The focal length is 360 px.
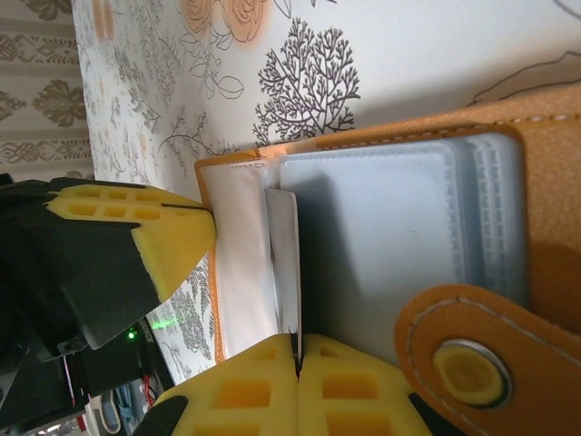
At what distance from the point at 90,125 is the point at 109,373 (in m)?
0.31

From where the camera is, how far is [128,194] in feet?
0.52

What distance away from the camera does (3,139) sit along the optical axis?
1.596 feet

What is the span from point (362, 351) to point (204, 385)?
0.114 ft

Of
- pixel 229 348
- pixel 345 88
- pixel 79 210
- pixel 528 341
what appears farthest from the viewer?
pixel 229 348

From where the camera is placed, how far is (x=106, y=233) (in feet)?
0.42

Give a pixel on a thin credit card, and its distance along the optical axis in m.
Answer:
[287, 262], 0.096 m

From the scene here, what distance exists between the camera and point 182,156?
0.19m

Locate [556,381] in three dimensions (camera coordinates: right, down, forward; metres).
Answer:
(0.033, 0.020, 0.044)

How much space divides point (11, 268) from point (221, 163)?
8.5 centimetres

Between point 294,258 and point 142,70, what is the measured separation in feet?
0.64

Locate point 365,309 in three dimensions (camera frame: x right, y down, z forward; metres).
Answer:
(0.016, 0.021, 0.080)

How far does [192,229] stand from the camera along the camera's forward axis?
0.499 feet

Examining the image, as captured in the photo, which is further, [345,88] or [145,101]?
[145,101]

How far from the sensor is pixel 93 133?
0.45m

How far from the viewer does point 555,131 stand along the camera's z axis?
50mm

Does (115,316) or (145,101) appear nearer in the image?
(115,316)

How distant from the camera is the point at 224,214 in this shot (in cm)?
15.3
